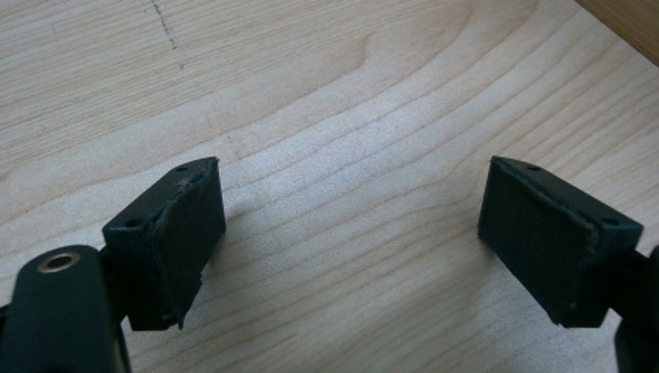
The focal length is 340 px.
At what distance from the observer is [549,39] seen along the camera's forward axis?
0.135m

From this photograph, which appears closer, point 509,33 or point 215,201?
point 215,201

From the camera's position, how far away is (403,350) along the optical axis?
0.285ft

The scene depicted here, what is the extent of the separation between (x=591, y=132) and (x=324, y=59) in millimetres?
99

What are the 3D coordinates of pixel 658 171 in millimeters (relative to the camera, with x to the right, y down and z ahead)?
(108, -5, 110)

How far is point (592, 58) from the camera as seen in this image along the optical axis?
0.430ft

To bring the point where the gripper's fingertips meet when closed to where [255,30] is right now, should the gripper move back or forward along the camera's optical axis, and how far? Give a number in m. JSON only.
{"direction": "forward", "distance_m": 0.023}

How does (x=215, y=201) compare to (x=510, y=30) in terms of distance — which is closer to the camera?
(x=215, y=201)

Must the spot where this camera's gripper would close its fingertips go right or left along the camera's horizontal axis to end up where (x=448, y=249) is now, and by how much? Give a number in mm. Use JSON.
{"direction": "right", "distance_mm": 25}

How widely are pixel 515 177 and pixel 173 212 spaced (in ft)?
0.248

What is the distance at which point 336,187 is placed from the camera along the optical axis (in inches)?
4.18

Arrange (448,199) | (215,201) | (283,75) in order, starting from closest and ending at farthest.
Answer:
(215,201) < (448,199) < (283,75)

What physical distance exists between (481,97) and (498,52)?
0.025 metres

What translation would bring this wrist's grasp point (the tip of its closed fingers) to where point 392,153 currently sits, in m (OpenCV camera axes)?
(0.011, -0.013, 0.000)

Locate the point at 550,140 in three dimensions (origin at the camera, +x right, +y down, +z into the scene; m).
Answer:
(0.076, -0.016, 0.115)

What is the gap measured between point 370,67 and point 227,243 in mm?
82

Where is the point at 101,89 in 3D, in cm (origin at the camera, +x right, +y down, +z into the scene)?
(-8.3, -3.5, 12.1)

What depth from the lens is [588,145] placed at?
0.114 metres

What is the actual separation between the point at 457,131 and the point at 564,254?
0.060m

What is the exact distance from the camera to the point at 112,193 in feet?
0.342

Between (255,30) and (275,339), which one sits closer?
(275,339)

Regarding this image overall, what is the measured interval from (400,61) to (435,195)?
56 millimetres

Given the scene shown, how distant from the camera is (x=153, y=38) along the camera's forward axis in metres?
0.132

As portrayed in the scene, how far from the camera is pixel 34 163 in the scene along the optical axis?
108mm

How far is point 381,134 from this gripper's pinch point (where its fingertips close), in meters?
0.021

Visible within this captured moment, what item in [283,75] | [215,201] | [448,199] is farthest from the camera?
[283,75]

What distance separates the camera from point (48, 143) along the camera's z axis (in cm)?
11.1
